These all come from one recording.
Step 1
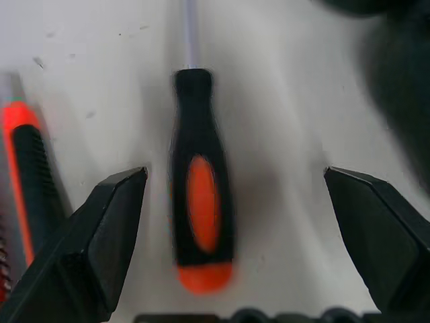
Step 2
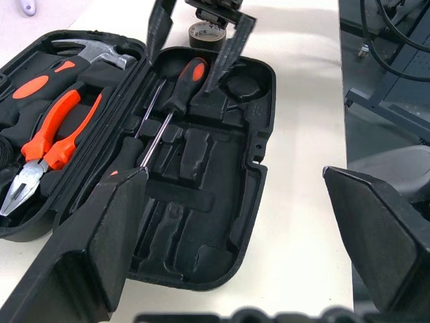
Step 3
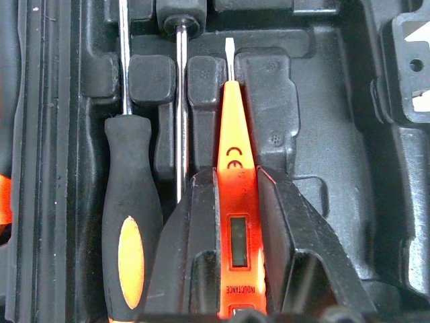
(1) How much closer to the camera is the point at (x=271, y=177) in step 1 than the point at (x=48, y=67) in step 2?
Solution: 17.8 centimetres.
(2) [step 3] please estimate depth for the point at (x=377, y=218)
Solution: 11.3 centimetres.
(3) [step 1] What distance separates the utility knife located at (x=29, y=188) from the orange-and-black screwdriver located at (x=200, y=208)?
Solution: 6.9 centimetres.
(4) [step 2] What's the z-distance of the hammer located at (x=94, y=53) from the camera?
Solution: 30.4 centimetres.
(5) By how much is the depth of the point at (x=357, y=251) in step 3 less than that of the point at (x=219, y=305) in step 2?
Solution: 7.2 centimetres.
